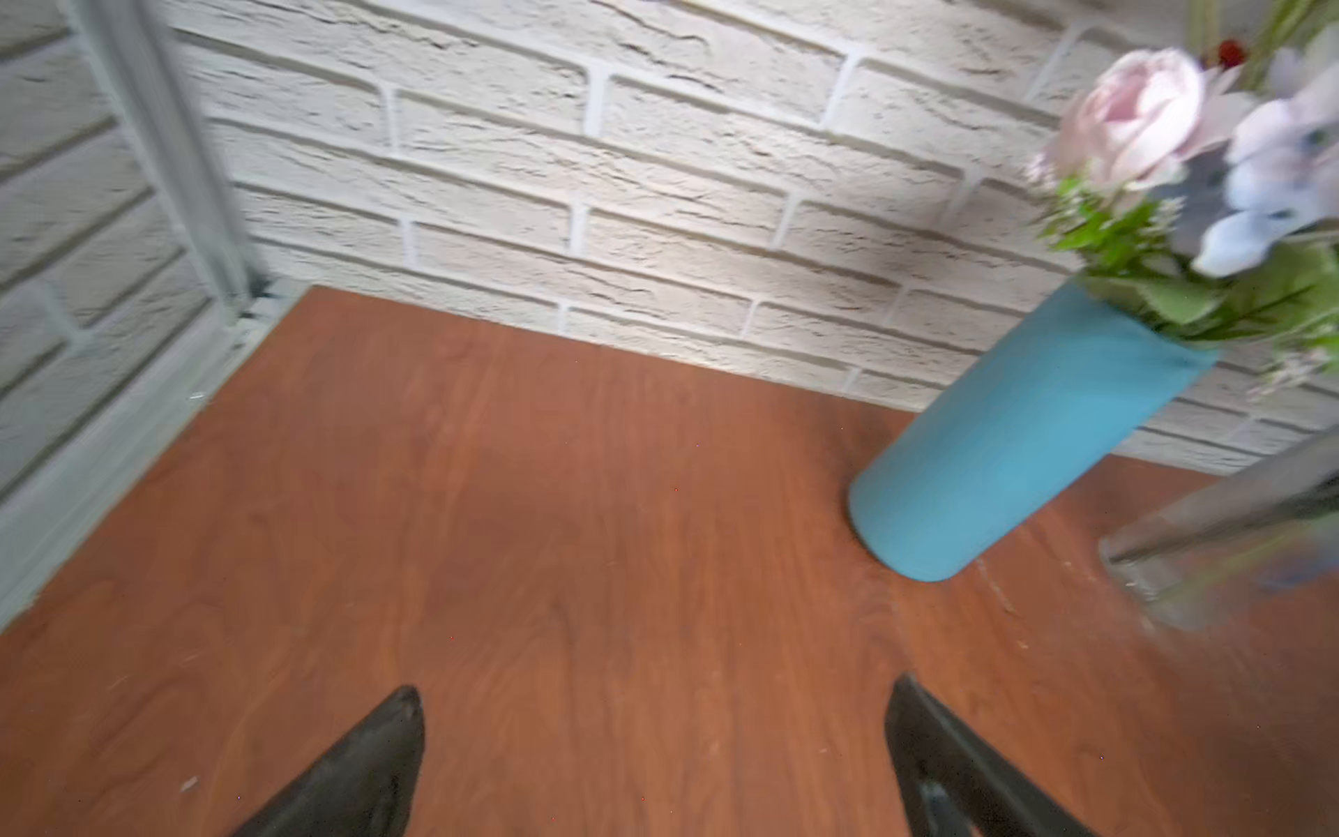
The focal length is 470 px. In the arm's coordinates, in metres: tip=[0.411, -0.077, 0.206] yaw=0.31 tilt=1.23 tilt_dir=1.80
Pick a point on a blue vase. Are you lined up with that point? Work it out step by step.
Blue vase: at (1081, 373)
Where the gripper would land, going straight down: (575, 820)
Offset right in the image ≈ 0.240 m
Offset up in the image ≈ 0.170 m
Image right, in the arm's axes = (cos(yaw), sin(yaw)) = (cos(0.31), sin(0.31)) = (0.952, 0.305)
Image up, in the arm's axes = (-sin(yaw), cos(yaw)) = (-0.305, 0.952)
Move = offset right × image right + offset up × image up = 0.240 × (0.952, 0.305) + 0.170 × (-0.305, 0.952) = (0.177, 0.235) m
Goal = tip + move = (0.411, -0.077) + (0.177, 0.235) = (0.588, 0.158) m
Distance to move = √(0.177² + 0.235²) = 0.294 m
Lined up (within 0.02 m)? 0.294 ≥ 0.02, so no
